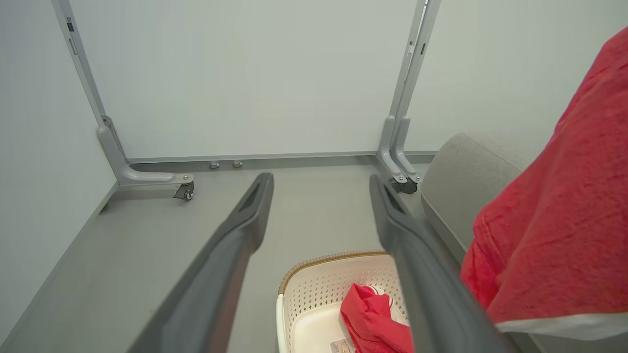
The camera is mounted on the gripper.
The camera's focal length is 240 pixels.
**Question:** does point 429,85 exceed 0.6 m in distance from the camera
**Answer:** Yes.

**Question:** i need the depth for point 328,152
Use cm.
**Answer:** It's 96.6 cm away.

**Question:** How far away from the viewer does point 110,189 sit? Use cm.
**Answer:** 66.6 cm from the camera.

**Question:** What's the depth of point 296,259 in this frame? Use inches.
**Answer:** Close to 25.2 in.

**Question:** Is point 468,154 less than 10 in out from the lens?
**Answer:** No.

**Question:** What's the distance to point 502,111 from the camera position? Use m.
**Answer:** It's roughly 1.018 m from the lens.

